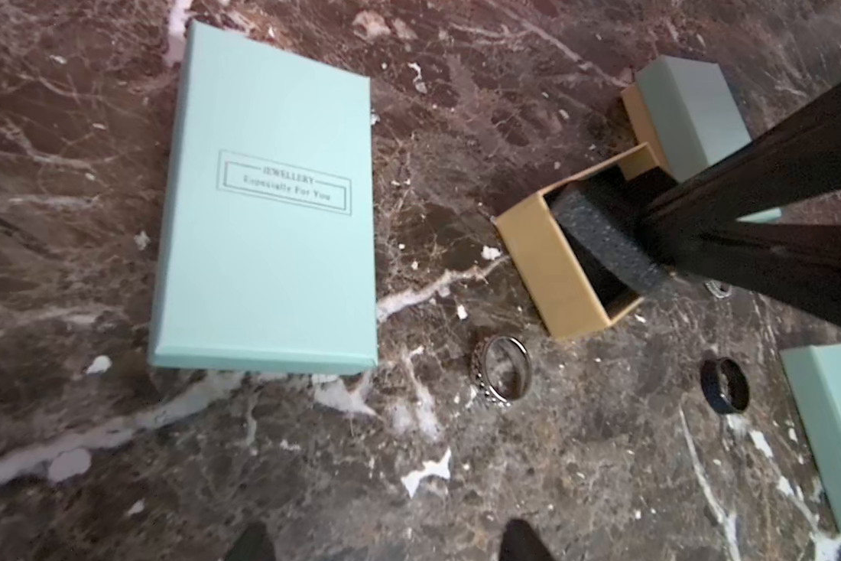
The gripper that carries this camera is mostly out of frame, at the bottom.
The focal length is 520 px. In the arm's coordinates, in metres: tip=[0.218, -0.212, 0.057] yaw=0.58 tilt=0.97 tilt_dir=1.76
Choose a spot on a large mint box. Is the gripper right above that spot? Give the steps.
Large mint box: pixel (266, 274)
Going straight down, the gripper lands at: (296, 531)
Gap right in the picture ≈ -0.020 m
Gap up in the picture ≈ 0.053 m
Picture right, in the arm's axes = (cos(yaw), sin(yaw)) = (cos(0.58), sin(0.58)) = (0.836, 0.548)
Picture up, in the arm's axes = (-sin(yaw), cos(yaw)) = (-0.548, 0.836)
Move = gap right × picture right + gap up × picture up = -0.020 × (0.836, 0.548) + 0.053 × (-0.548, 0.836) = (-0.046, 0.033) m
Target = tip + move = (0.218, -0.212) + (-0.046, 0.033) = (0.172, -0.179) m
Distance to move = √((-0.046)² + 0.033²) = 0.057 m
Lined up (within 0.02 m)? 0.057 ≥ 0.02, so no
